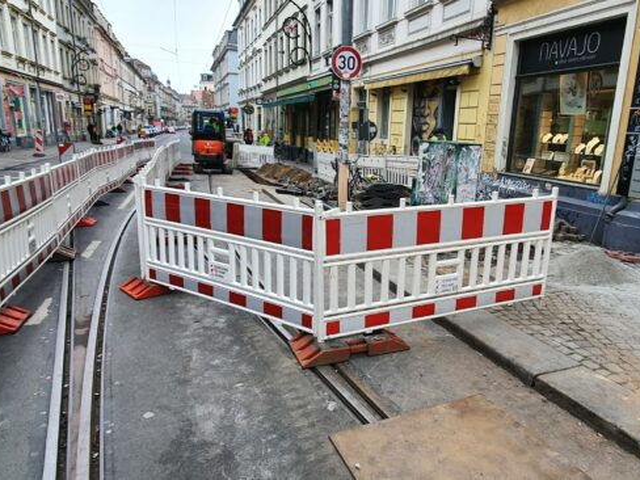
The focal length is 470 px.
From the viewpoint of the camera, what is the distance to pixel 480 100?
10.7 meters

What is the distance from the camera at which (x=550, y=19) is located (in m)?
8.53

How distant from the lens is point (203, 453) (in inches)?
104

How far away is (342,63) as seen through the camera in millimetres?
7354

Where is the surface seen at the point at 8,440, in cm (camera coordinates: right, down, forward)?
(-184, 119, 265)

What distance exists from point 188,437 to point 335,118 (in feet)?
67.0

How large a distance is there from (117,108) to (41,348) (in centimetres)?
6981

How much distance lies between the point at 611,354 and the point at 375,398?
2035 mm

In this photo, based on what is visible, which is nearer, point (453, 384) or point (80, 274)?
point (453, 384)

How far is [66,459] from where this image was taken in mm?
2512

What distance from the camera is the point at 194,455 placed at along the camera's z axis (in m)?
2.63

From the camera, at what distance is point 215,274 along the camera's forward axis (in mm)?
4398

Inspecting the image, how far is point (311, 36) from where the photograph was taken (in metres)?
22.9

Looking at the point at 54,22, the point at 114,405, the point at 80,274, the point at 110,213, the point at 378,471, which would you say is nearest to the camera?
the point at 378,471

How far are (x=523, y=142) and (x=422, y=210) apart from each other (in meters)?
7.07

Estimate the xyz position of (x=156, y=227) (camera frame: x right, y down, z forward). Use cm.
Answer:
(-175, -13, 492)

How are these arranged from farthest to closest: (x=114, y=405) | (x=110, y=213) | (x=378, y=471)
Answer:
1. (x=110, y=213)
2. (x=114, y=405)
3. (x=378, y=471)

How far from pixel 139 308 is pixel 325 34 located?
19600 millimetres

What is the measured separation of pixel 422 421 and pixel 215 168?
18108 millimetres

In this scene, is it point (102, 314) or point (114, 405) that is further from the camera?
point (102, 314)

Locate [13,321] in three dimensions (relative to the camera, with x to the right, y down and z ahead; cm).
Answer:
(-281, 75, 411)

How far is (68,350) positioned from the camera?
148 inches

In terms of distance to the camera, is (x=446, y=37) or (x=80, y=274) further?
(x=446, y=37)
